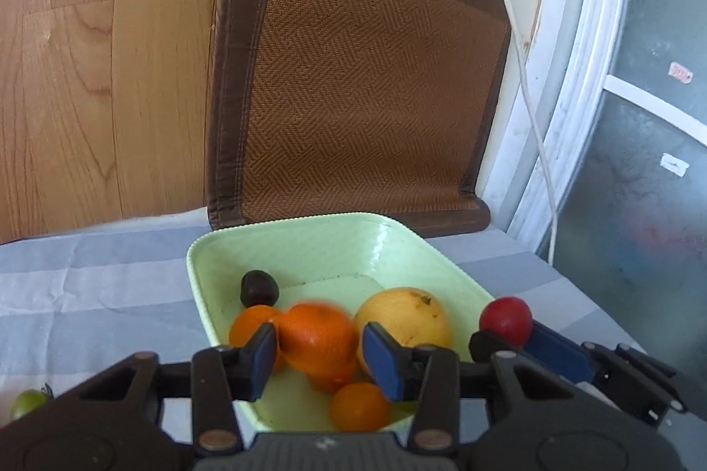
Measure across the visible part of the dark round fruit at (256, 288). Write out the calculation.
Actual size ~ 2.6 cm
Endpoints: (240, 288), (278, 288)
Size in the image = 278 - 240 = 38 px
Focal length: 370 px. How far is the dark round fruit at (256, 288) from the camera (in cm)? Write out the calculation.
Distance = focal length * actual size / size in the image = 370 * 2.6 / 38 = 25.3 cm
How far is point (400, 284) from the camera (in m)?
0.289
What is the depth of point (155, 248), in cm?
31.1
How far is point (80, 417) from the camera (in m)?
0.057
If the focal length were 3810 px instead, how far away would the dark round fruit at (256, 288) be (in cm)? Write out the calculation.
Distance = focal length * actual size / size in the image = 3810 * 2.6 / 38 = 260.7 cm
